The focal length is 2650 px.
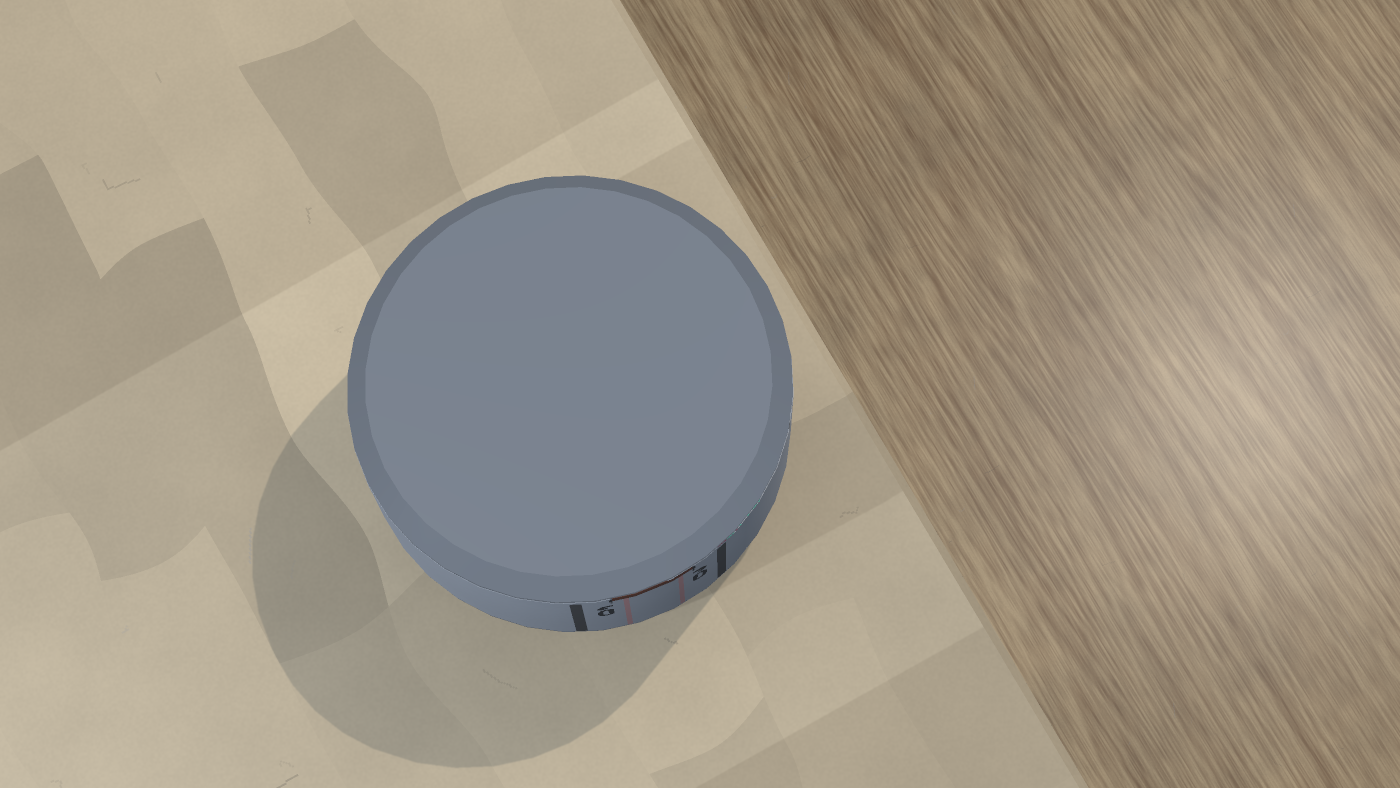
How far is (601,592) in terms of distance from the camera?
0.491 m

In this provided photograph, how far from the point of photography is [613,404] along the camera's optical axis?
1.636ft

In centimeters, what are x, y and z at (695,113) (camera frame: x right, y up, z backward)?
(-0.2, 15.4, -145.5)

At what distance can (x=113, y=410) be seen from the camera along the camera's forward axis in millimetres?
536

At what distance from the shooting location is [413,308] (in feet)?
1.655

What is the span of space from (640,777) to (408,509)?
71mm

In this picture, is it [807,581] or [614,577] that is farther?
[807,581]

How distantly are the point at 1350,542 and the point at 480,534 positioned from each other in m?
0.968

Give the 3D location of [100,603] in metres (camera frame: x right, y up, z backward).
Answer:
(-0.119, -0.041, -0.524)

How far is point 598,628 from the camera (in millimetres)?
515

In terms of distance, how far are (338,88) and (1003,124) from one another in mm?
931

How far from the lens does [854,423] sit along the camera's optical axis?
0.533 m

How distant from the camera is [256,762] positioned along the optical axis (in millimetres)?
515

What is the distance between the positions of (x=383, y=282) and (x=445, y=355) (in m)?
0.020

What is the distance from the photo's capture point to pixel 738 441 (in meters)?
0.496

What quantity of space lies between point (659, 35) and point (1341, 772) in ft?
1.765

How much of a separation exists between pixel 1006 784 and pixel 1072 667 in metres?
0.864

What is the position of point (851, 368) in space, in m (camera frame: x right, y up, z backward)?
(0.081, 0.014, -1.412)

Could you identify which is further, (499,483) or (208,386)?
(208,386)

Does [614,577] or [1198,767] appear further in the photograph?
[1198,767]

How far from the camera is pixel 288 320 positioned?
0.541 m

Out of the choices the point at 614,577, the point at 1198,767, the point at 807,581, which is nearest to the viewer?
the point at 614,577

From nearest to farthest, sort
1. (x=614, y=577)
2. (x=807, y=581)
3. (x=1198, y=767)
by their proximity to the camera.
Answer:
(x=614, y=577) < (x=807, y=581) < (x=1198, y=767)
